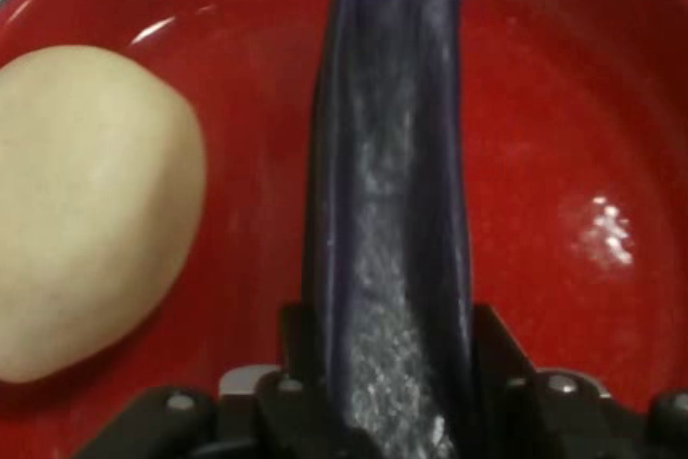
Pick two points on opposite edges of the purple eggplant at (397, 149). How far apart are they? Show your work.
Actual size ≈ 2.7 cm
Opposite edges: (311, 152), (460, 148)
Apparent size = √((460 - 311)² + (152 - 148)²) = 149 px
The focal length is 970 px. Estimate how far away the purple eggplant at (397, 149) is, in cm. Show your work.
Distance from the camera = focal length × actual size / apparent size = 970 × 2.7 / 149 = 17.6 cm
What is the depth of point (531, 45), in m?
0.289
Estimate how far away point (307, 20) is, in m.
0.304
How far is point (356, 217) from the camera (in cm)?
17.1
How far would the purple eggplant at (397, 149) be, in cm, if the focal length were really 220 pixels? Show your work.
Distance from the camera = focal length × actual size / apparent size = 220 × 2.7 / 149 = 4.0 cm
